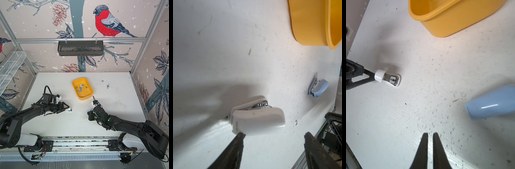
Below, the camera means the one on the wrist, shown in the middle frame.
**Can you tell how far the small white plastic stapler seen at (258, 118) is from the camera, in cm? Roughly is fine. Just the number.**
10

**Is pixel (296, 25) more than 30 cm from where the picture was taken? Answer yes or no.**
no

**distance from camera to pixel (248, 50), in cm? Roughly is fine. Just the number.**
12

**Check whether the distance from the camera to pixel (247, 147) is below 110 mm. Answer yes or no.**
no

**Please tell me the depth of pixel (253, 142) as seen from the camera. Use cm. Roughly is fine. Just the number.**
15

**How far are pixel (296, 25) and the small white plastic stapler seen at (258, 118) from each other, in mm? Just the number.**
147

